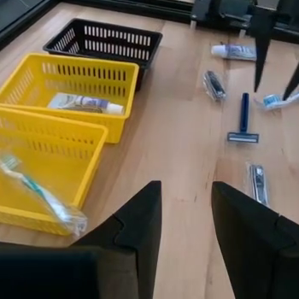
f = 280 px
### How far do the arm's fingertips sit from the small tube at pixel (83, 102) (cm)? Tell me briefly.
My estimate: 29.2 cm.

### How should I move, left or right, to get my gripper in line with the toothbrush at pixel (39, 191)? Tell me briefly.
Left, I think.

